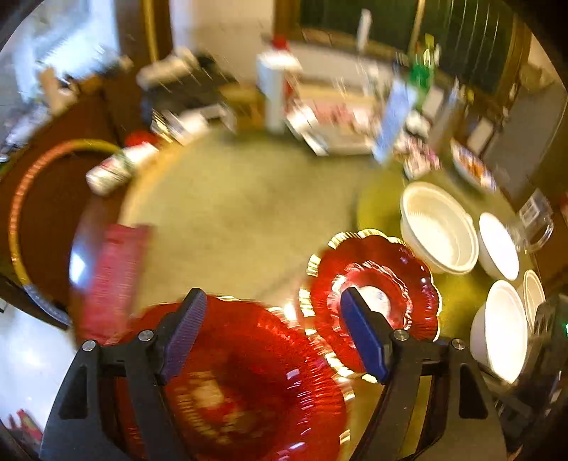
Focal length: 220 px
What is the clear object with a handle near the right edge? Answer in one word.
Mug

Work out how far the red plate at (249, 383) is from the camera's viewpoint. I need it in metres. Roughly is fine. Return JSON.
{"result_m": 0.16}

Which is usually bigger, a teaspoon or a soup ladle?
A soup ladle is usually bigger than a teaspoon.

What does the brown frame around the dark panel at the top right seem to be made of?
Probably wood

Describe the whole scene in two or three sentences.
A black two-fingered gripper reaches over a cluttered table holding two shiny red dishes with gold-patterned rims. Several white cups or bowls stand on the right, and bottles and other small items are crowded along the back. The left side and the background are blurry.

